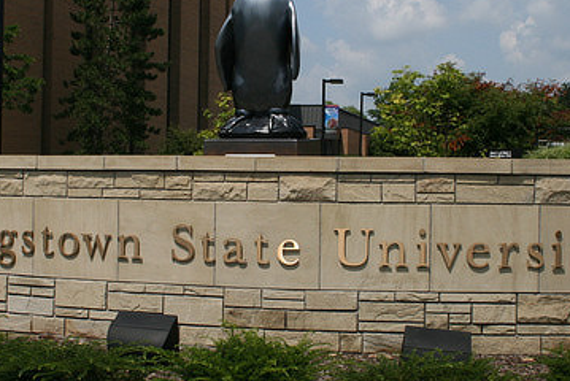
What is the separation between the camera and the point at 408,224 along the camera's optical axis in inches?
313

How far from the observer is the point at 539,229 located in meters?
7.92

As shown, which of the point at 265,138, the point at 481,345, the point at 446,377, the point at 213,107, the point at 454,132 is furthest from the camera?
the point at 213,107

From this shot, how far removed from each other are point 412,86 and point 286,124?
23228mm

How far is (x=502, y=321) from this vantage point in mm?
7904

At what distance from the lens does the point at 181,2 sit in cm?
4666

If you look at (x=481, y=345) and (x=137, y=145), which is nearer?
(x=481, y=345)

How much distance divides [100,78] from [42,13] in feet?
10.8

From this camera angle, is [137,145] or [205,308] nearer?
[205,308]

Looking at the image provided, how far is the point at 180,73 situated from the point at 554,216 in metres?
40.6

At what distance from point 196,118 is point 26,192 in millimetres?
40689

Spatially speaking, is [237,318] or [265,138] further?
[265,138]

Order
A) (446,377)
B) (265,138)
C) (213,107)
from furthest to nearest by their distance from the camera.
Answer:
1. (213,107)
2. (265,138)
3. (446,377)

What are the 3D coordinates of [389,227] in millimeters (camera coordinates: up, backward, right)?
(-361, -7954, 1016)

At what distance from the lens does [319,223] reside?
315 inches

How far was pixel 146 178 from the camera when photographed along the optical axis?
8427mm

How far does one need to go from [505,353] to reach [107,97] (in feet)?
85.9

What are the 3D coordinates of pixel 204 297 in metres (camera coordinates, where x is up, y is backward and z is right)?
(-1.07, -8.21, -0.81)

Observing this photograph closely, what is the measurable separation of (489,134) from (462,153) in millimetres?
1385

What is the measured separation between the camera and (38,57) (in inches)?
1236

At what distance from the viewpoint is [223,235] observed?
817 cm

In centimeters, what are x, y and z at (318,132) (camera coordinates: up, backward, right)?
(282, -3977, 162)

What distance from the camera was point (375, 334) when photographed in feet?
25.9
